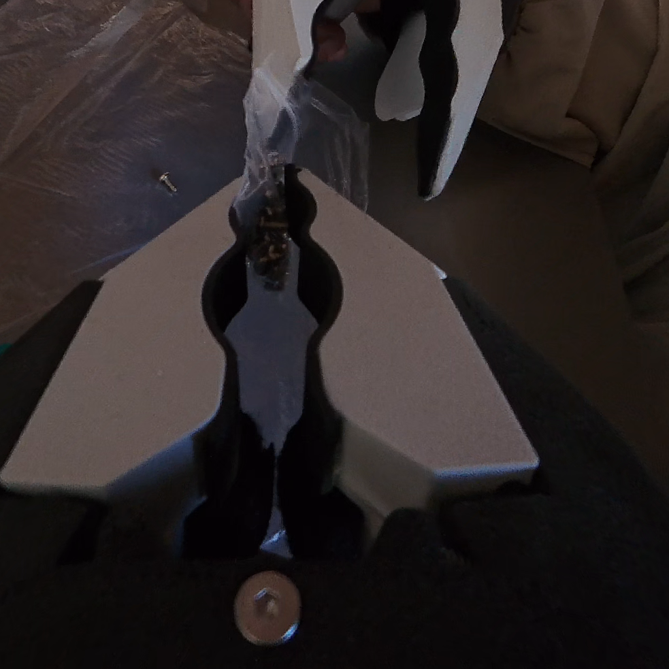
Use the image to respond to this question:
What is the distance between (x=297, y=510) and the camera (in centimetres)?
17.4

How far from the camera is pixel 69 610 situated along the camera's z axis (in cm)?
5.3

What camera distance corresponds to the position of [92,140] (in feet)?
0.603

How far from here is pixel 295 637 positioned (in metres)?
0.055

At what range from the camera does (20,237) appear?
157mm

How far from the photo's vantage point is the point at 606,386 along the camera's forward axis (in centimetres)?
28.4

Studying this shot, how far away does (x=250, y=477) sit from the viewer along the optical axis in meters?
0.170

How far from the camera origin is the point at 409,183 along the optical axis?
0.275 m
